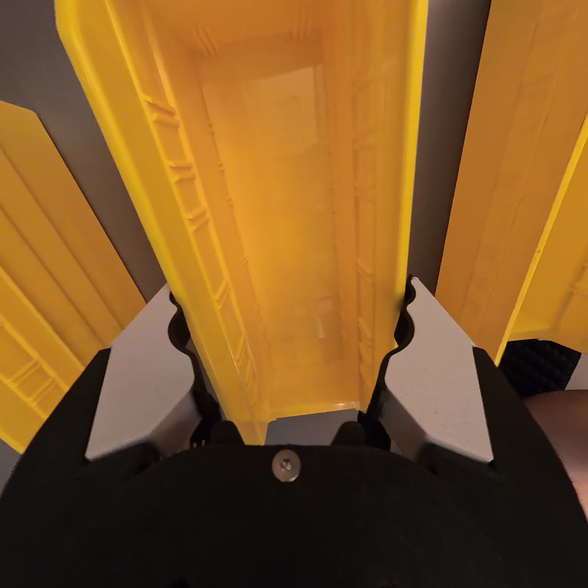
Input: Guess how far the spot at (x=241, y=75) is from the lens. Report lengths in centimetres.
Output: 15.2 cm from the camera.
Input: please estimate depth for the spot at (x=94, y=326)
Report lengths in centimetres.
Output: 18.2 cm.
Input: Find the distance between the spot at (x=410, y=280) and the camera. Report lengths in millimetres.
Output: It's roughly 119 mm from the lens.
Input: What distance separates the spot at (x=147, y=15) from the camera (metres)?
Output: Roughly 0.102 m from the viewpoint.
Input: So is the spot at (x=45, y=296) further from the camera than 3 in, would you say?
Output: Yes.
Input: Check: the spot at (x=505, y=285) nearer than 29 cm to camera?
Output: Yes.
